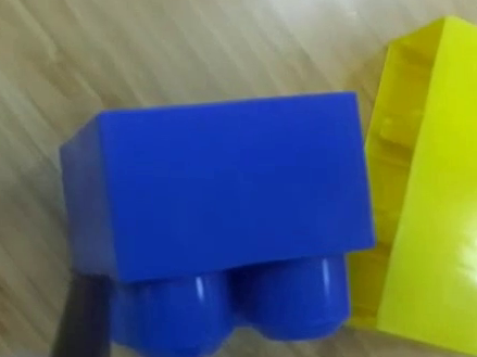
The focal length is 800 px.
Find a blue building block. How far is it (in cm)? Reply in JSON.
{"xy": [214, 189], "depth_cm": 17.2}
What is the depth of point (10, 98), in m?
0.225
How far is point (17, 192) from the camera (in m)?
0.224
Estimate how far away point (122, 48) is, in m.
0.235
